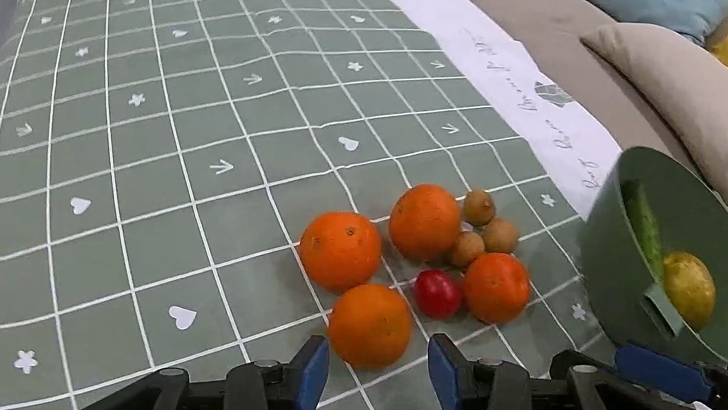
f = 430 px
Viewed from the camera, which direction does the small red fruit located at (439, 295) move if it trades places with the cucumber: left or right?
right

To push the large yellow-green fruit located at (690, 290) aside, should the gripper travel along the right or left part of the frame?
right

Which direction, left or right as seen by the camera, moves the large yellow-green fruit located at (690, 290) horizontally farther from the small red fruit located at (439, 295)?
right

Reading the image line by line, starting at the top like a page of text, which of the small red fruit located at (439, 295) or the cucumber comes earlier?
the cucumber

